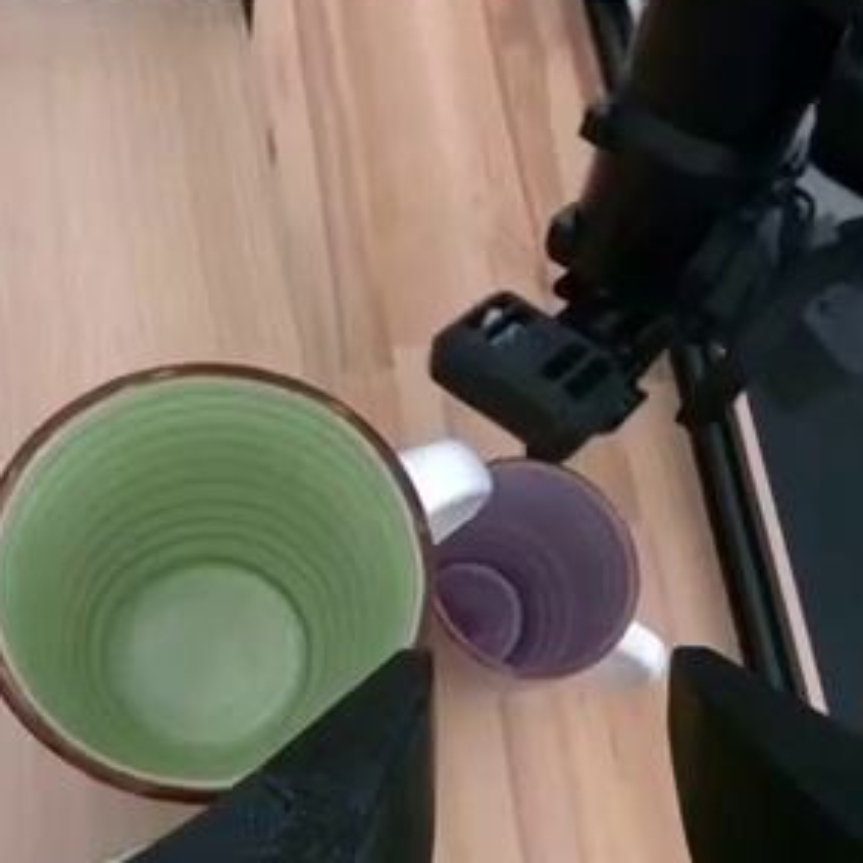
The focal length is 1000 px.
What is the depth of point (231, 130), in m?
0.349
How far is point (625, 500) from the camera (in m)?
0.514
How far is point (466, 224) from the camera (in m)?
0.540
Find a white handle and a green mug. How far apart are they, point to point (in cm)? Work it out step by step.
White handle: pixel (448, 472), depth ~ 26.6 cm
Green mug: pixel (209, 534), depth ~ 25.2 cm
Difference across the image ~ 6.2 cm
Depth difference = 26.6 - 25.2 = 1.4 cm
Straight-line distance = sqrt(difference across the image**2 + depth difference**2) = sqrt(6.2**2 + 1.4**2) = 6.4 cm
